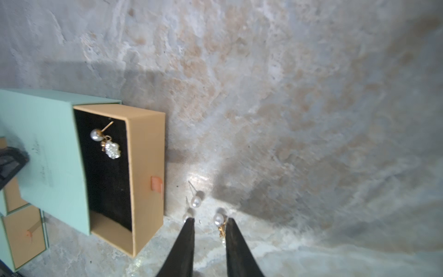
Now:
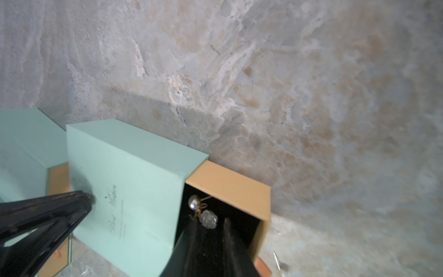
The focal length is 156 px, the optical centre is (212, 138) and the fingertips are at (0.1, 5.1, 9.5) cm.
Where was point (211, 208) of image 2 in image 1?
[115, 139]
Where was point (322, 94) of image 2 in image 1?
[184, 15]
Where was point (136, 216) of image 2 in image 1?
[55, 158]
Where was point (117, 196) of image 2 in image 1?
[39, 144]
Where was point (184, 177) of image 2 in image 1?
[72, 103]
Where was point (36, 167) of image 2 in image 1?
out of view
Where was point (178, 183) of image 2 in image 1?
[67, 108]
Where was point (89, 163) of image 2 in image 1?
[15, 119]
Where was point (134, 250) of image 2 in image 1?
[60, 193]
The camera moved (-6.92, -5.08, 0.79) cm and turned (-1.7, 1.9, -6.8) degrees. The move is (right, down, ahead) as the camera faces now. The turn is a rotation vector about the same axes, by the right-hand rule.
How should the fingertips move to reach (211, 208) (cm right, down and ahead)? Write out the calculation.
Match in image 1: (115, 139)
Lens distortion: small
Without the rotation = (115, 139) rotated by (1.7, -1.9, 6.8) degrees = (108, 122)
Parallax in x = 108 − 211 = -103 px
Pixels from centre = 108 − 212 = -104 px
Depth = (focal length × move right − pixels from centre × move ahead) / parallax = (156 × (-6.92) − (-104) × 0.79) / (-103) = (-1079.52 − (-82.16)) / (-103) = -997.36 / (-103) = 9.7 cm
Right of the camera ≈ 0.0 cm
Down from the camera ≈ 4.0 cm
Offset = (right, down, depth) − fingertips = (0.0, 4.0, 9.7) − (0.1, 5.1, 9.5) = (-0.1, -1.1, 0.2) cm
Between the fingers? maybe
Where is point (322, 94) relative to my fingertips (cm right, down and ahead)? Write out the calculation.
Match in image 1: (184, 15)
Lens distortion: small
Without the rotation = (184, 15) rotated by (1.7, -1.9, 6.8) degrees = (193, 4)
Parallax in x = 193 − 322 = -129 px
Pixels from centre = 193 − 212 = -19 px
Depth = (focal length × move right − pixels from centre × move ahead) / parallax = (156 × (-6.92) − (-19) × 0.79) / (-129) = (-1079.52 − (-15.01)) / (-129) = -1064.51 / (-129) = 8.3 cm
Right of the camera ≈ 6.0 cm
Down from the camera ≈ -2.2 cm
Offset = (right, down, depth) − fingertips = (6.0, -2.2, 8.3) − (0.1, 5.1, 9.5) = (5.9, -7.3, -1.2) cm
Between the fingers? no
